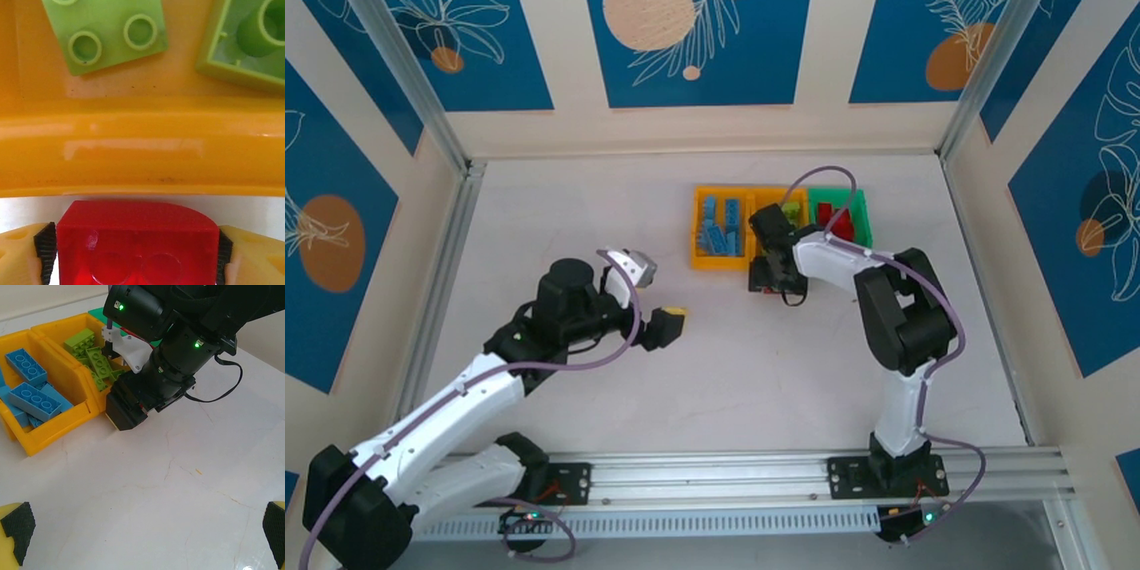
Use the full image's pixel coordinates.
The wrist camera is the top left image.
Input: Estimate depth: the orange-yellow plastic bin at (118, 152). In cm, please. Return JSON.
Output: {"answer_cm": 5.2}
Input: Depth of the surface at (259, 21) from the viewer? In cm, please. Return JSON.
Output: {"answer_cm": 6.6}
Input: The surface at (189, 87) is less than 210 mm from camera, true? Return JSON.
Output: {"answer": true}
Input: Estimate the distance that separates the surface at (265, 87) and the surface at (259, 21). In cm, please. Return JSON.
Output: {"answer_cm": 1.9}
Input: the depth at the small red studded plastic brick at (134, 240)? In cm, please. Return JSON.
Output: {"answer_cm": 7.6}
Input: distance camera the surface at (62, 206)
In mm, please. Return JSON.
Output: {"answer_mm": 99}
